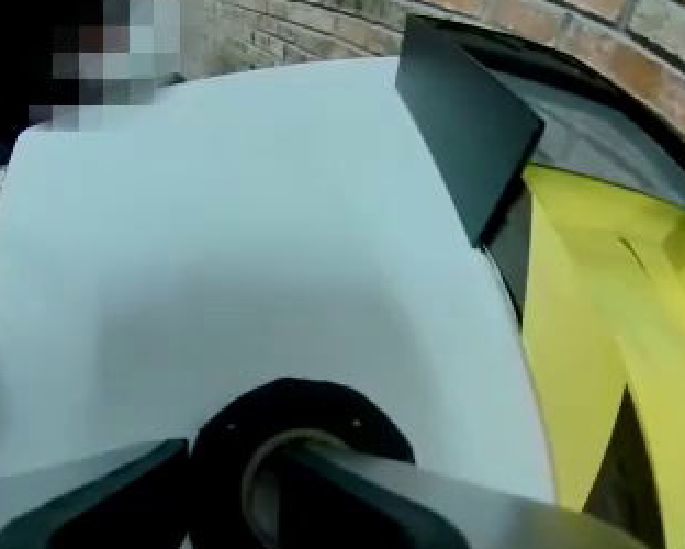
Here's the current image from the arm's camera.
depth reading for pixel x=457, y=167	0.219 m.
pixel x=229, y=49 depth	1.155 m.
pixel x=347, y=126 depth	0.276 m.
pixel x=82, y=435 depth value	0.094 m.
the black tape roll seen at x=222, y=521 range from camera	0.087 m.
